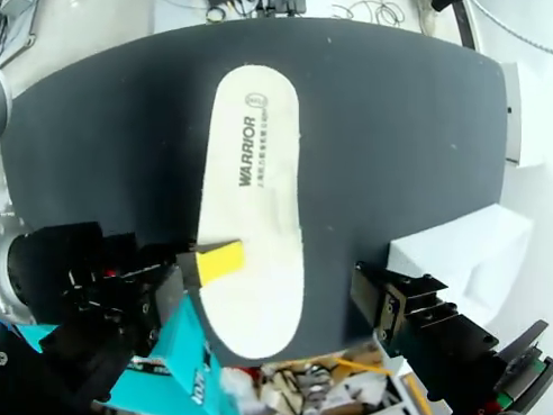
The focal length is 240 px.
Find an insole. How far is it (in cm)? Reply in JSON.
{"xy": [250, 189], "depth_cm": 16.9}
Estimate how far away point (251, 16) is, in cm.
80.7
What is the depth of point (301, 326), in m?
0.42
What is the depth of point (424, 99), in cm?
31.9
